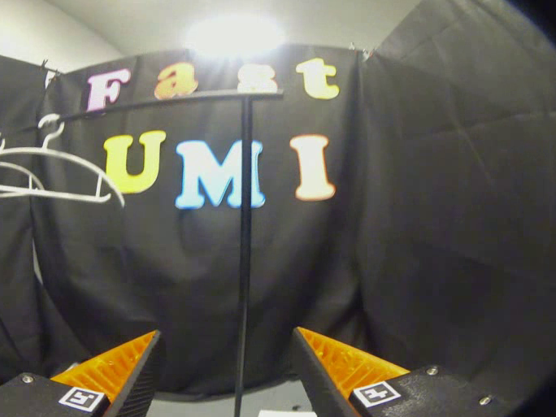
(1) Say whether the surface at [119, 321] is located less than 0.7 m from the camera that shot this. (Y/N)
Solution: N
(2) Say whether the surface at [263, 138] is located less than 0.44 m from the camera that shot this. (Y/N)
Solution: N
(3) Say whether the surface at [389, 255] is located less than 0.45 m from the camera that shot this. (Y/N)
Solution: N
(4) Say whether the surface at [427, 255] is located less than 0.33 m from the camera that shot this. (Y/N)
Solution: N
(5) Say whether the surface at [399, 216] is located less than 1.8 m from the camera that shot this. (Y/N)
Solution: Y
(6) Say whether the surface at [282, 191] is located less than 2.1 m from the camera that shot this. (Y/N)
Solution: Y
